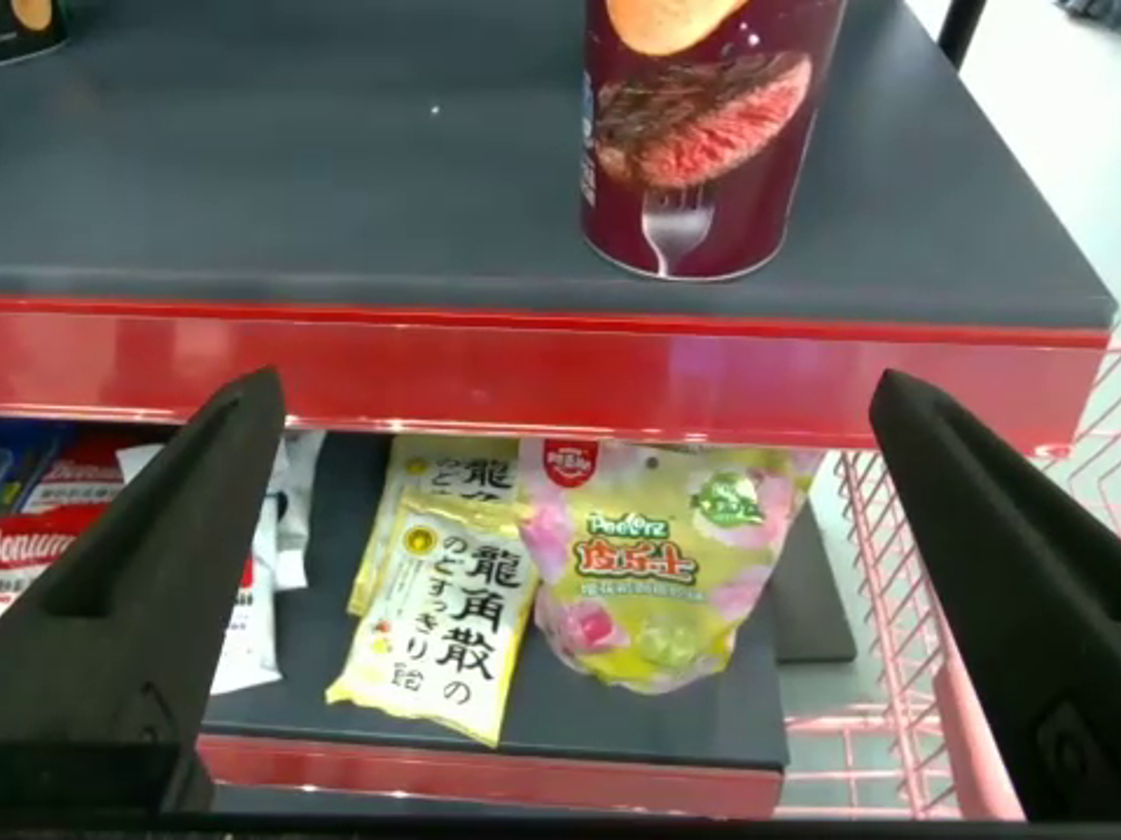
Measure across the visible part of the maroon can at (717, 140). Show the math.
True size ≈ 5.9 cm
Edge pixels: (585, 140), (806, 140)
Size in pixels = 806 - 585 = 221 px
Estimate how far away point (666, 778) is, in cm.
53.9
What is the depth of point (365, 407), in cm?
24.2
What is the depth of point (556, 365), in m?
0.232
